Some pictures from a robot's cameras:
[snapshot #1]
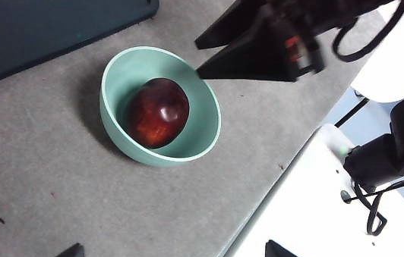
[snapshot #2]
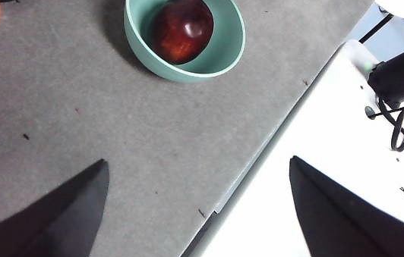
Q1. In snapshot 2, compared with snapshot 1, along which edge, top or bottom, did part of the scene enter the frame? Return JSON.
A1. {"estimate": "bottom"}

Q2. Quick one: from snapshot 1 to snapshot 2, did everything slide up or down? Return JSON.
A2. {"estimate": "up"}

